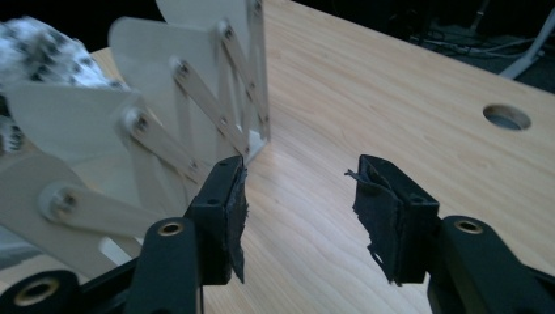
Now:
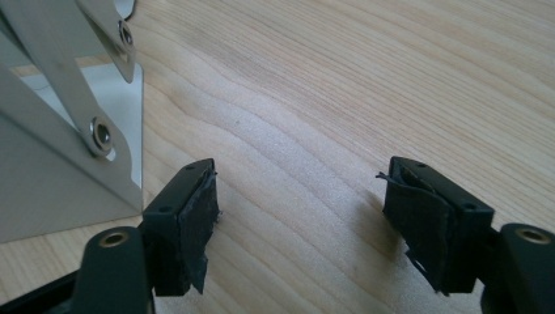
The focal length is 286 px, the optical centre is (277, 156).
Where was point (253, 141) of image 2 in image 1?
[368, 283]
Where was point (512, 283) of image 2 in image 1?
on the gripper
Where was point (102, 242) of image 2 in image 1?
on the gripper
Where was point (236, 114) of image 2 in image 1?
[356, 263]
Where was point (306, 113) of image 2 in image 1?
hidden
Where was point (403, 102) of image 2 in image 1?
hidden
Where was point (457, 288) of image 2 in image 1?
on the gripper
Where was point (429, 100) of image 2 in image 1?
hidden
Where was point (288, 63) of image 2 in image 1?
hidden
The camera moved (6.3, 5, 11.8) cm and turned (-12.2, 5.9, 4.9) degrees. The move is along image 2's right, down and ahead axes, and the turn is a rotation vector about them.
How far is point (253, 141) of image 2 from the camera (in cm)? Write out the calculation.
In image 1: (368, 283)
Lens distortion: small
Corrected for the turn = (368, 283) rotated by (12.2, -5.9, -4.9) degrees = (339, 207)
Shift in x = 339 − 253 = 86 px
Pixels from centre = 339 − 277 = 62 px
Depth = (focal length × move right − pixels from centre × move ahead) / shift = (286 × 6.3 − 62 × 11.8) / 86 = (1801.8 − 731.6) / 86 = 1070.2 / 86 = 12.4 cm
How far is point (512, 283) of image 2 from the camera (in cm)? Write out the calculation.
In image 1: it moves with the camera, so can't triangulate
Depth ≈ 5.1 cm
